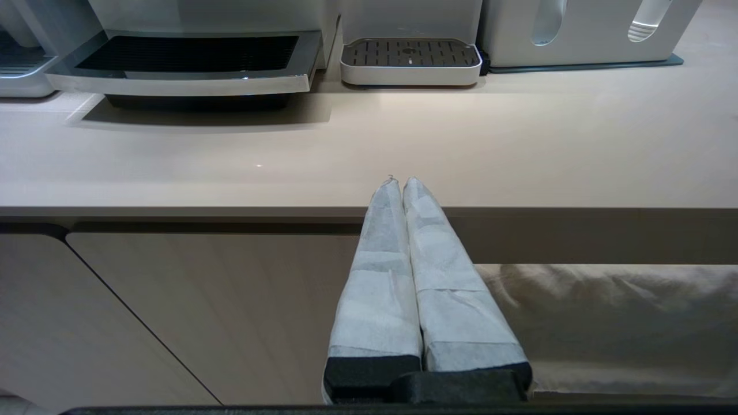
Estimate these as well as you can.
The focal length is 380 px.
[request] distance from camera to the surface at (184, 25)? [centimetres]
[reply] Approx. 48.4 centimetres.
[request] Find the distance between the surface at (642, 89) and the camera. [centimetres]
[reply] Approx. 50.3 centimetres.
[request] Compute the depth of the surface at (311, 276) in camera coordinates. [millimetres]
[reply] Approx. 426 millimetres.
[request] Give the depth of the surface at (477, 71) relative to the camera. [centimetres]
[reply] Approx. 49.3 centimetres.
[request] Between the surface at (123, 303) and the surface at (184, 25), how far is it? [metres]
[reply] Approx. 0.372 metres.
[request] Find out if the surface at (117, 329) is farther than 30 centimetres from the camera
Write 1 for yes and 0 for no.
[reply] 1
